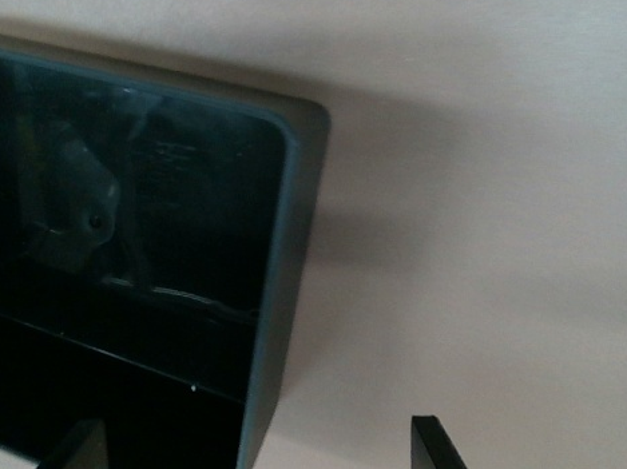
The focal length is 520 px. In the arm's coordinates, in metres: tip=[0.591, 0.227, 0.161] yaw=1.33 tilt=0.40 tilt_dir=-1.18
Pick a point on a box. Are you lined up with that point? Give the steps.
Box: at (86, 226)
Spot straight below the gripper: (361, 246)
Offset right in the picture ≈ -0.197 m
Offset up in the picture ≈ -0.004 m
Picture right, in the arm's axes = (cos(yaw), sin(yaw)) = (cos(1.33), sin(1.33)) = (0.238, 0.971)
Picture up, in the arm's axes = (-sin(yaw), cos(yaw)) = (-0.971, 0.238)
Move = offset right × picture right + offset up × picture up = -0.197 × (0.238, 0.971) + (-0.004) × (-0.971, 0.238) = (-0.043, -0.192) m
New position = tip + move = (0.591, 0.227) + (-0.043, -0.192) = (0.548, 0.035) m
Length of the move = √((-0.043)² + (-0.192)²) = 0.197 m
Lined up (within 0.02 m)? 0.197 ≥ 0.02, so no
